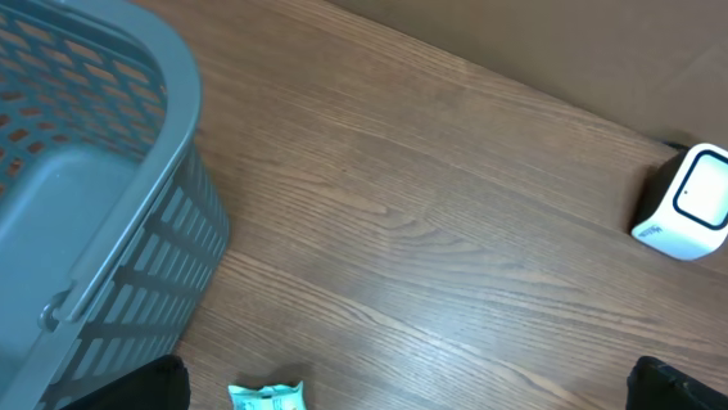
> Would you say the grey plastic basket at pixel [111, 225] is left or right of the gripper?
left
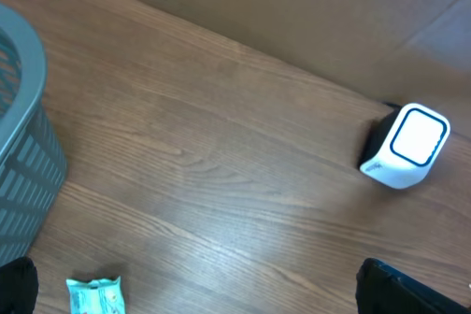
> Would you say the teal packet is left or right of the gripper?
left
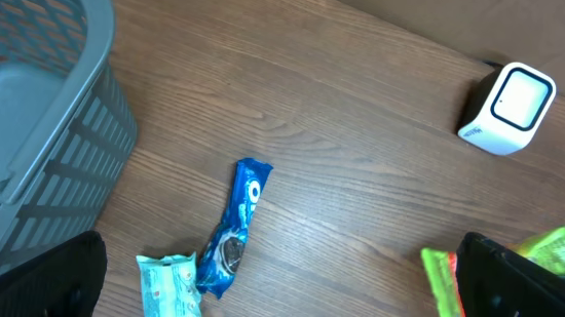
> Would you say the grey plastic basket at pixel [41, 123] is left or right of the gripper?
left
